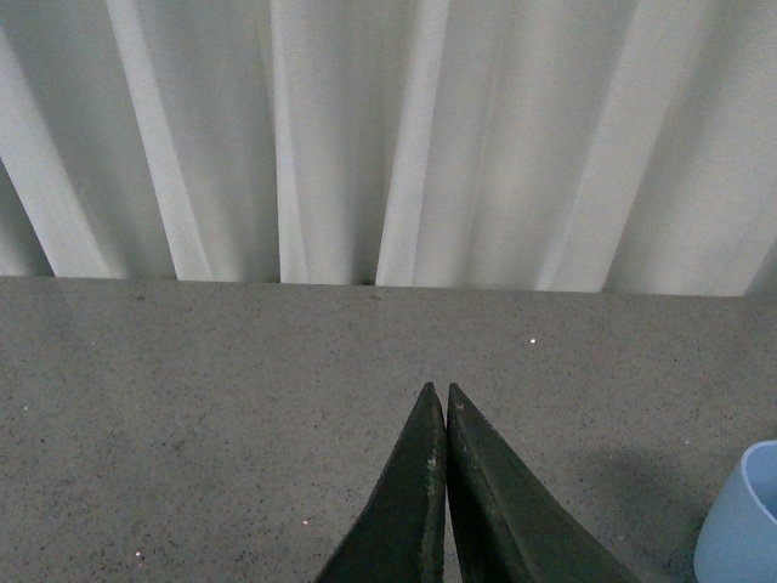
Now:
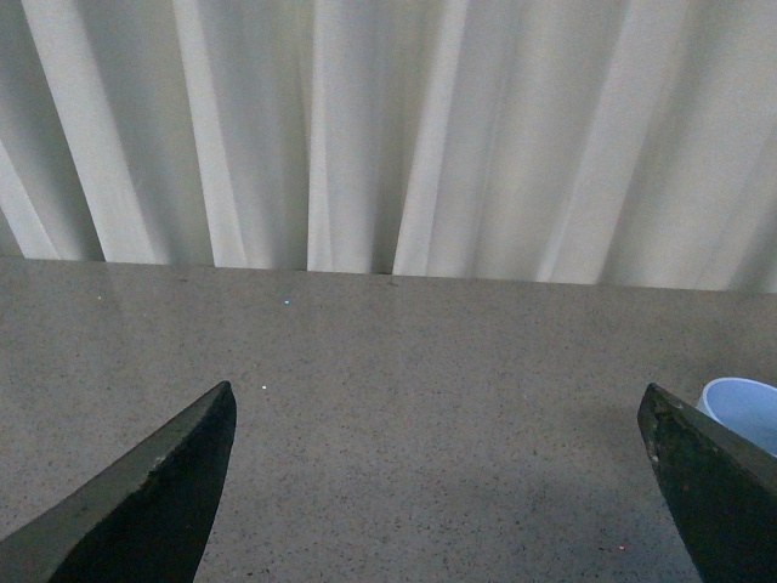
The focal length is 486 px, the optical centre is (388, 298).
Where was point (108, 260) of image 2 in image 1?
[57, 275]
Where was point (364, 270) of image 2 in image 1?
[344, 280]
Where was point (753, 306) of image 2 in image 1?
[775, 315]
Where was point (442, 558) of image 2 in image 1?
out of view
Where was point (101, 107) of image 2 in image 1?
[26, 105]
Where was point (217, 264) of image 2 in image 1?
[180, 276]
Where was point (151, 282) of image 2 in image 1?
[104, 300]
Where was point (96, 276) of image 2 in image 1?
[41, 295]
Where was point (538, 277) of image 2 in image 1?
[537, 285]
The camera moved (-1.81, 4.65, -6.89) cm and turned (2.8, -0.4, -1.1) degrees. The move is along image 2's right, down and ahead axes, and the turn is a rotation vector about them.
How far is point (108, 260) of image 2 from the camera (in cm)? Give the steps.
Match in image 1: (57, 275)
Lens distortion: small
With the camera's turn undone = (57, 275) rotated by (-2.8, 0.4, 1.1) degrees = (63, 293)
Disparity in x = 63 - 108 = -45 px
Pixels from centre = 63 - 388 = -325 px
Depth = (focal length * move right - pixels from centre * move ahead) / disparity = (486 * (-1.81) - (-325) * (-6.89)) / (-45) = (-879.66 - 2239.25) / (-45) = -3118.91 / (-45) = 69.3 cm
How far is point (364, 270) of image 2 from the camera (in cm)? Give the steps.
Match in image 1: (344, 280)
Lens distortion: small
With the camera's turn undone = (344, 280) rotated by (-2.8, 0.4, 1.1) degrees = (348, 303)
Disparity in y = 303 - 270 = 33 px
Pixels from centre = 303 - 298 = 5 px
Depth = (focal length * move down - pixels from centre * move ahead) / disparity = (486 * 4.65 - 5 * (-6.89)) / 33 = (2259.9 - (-34.45)) / 33 = 2294.35 / 33 = 69.5 cm
